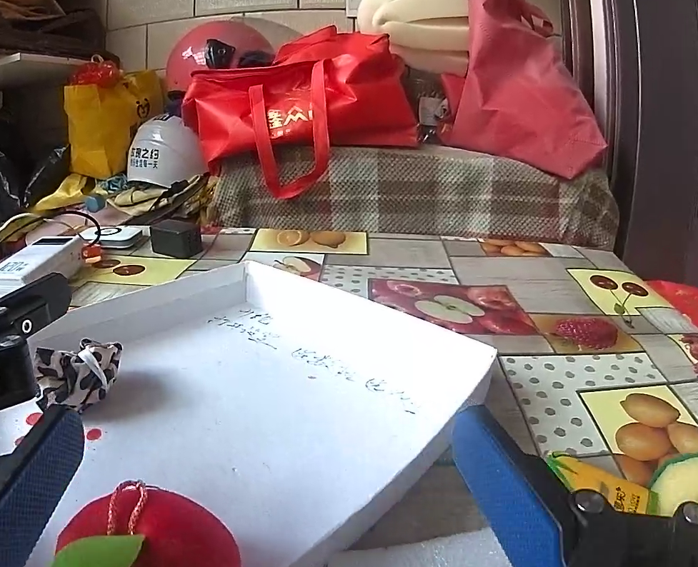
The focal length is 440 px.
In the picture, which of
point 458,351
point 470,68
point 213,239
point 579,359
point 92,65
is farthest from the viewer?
point 92,65

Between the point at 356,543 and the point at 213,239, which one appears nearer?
the point at 356,543

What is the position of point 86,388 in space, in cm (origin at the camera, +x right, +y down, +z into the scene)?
(-15.6, 6.5, 22.7)

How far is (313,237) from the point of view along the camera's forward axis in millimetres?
612

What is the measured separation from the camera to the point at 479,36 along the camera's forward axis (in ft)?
2.090

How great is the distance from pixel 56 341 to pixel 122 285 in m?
0.177

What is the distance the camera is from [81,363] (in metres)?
0.226

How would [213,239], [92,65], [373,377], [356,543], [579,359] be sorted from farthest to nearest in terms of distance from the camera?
[92,65] → [213,239] → [579,359] → [373,377] → [356,543]

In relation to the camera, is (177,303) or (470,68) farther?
(470,68)

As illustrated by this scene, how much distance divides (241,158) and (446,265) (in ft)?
1.359

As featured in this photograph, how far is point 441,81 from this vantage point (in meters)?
0.824

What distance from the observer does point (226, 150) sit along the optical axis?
2.338 feet

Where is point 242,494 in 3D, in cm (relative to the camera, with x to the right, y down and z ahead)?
(-5.0, 10.6, 19.8)

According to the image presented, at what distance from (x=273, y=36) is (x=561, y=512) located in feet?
3.213

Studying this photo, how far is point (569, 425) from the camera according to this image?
26.7cm

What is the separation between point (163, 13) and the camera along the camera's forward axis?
0.933 meters

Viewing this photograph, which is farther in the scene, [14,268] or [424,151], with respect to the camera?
[424,151]

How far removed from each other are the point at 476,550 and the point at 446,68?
838mm

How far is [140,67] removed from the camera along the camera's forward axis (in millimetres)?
986

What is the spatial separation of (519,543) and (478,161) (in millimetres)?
700

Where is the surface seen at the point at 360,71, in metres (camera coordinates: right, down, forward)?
(0.030, -0.350, 0.674)

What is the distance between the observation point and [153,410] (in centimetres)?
24.8

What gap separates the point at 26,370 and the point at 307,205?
67.5cm
